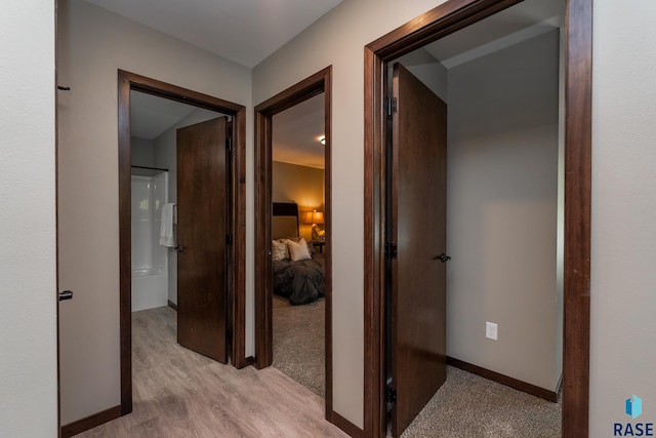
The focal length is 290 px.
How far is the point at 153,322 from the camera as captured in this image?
3.42 meters

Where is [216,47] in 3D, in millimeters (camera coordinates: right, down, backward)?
(-824, -1269, -2156)

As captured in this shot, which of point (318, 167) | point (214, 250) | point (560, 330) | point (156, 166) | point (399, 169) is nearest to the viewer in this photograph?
point (399, 169)

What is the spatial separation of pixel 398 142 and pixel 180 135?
228 centimetres

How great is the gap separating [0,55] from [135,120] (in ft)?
11.3

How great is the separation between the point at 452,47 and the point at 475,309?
2020mm

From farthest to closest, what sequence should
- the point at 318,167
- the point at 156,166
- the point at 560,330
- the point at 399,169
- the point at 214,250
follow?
the point at 318,167 → the point at 156,166 → the point at 214,250 → the point at 560,330 → the point at 399,169

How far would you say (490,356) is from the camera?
2.26 m

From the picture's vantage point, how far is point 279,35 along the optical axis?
2.00 m

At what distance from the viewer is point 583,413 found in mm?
935

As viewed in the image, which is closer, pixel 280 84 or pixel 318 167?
pixel 280 84

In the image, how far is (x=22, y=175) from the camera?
735mm

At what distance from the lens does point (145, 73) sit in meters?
1.91

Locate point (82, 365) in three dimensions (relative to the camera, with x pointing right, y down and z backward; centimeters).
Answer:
(-142, 85, -168)

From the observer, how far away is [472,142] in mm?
2359

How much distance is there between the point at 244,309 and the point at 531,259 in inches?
87.4

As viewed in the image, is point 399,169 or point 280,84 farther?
point 280,84

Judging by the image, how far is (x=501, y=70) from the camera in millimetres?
2207

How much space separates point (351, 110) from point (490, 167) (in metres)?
1.31

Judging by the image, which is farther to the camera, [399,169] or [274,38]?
[274,38]

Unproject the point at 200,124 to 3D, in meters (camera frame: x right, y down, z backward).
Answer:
(-1.16, -0.86, -2.64)

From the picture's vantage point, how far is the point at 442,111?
6.80 feet

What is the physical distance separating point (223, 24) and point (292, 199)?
15.2 feet
